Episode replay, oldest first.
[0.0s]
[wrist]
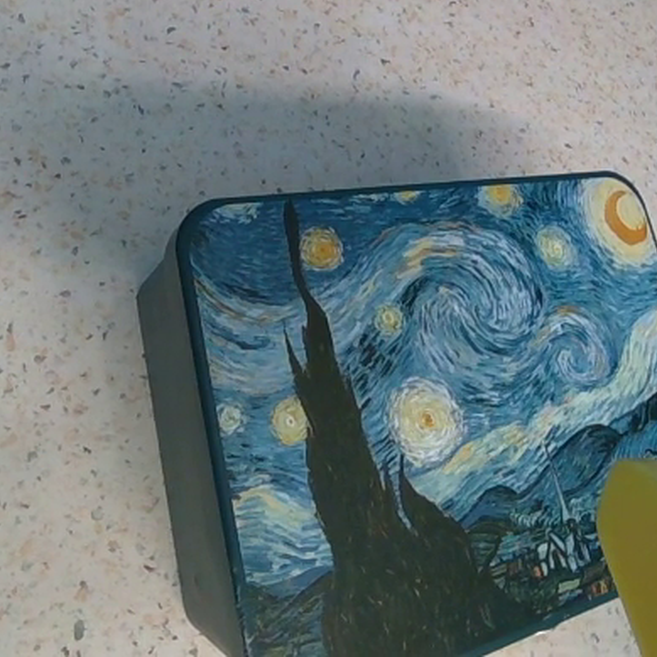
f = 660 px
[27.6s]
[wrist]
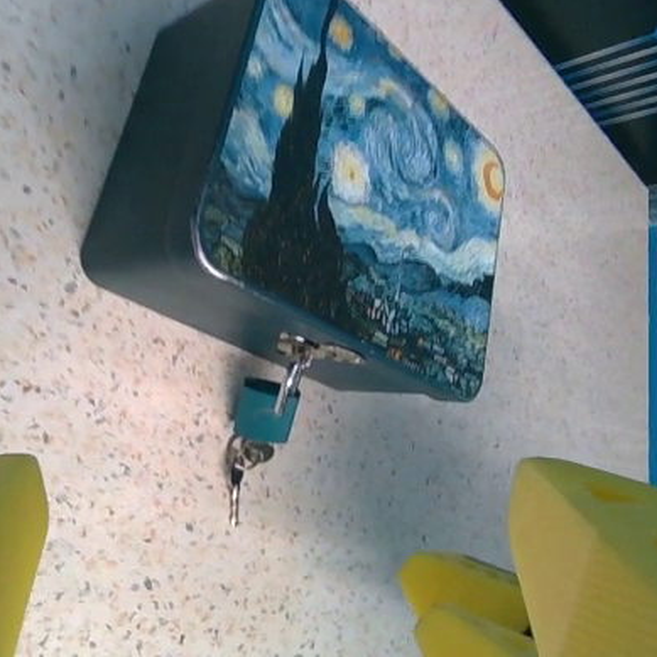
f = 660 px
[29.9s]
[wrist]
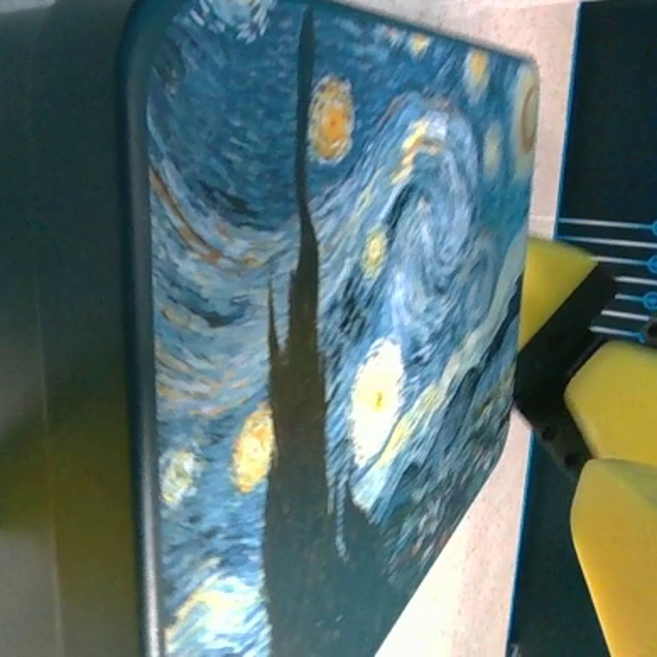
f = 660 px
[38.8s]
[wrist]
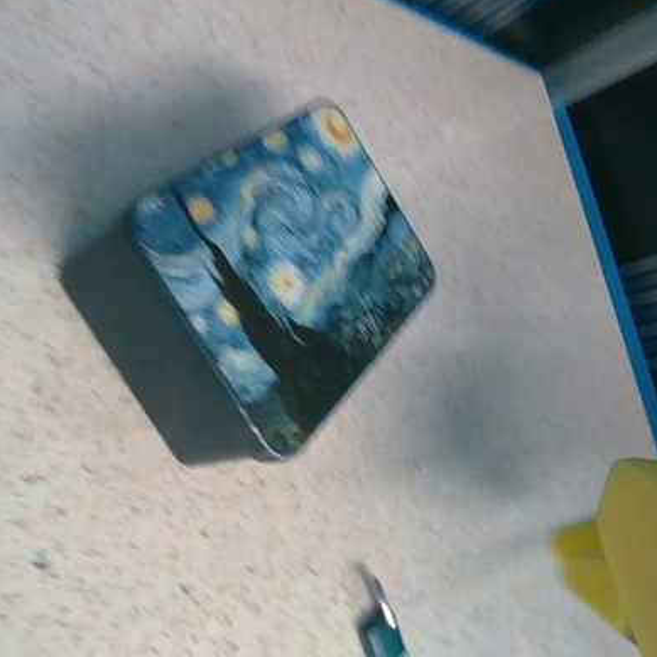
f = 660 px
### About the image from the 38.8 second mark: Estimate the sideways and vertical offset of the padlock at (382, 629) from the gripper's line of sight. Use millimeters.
61mm to the right, 287mm down

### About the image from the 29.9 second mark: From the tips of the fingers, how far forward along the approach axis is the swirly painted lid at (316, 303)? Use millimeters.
17mm

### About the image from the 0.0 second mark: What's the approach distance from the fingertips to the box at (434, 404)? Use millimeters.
76mm

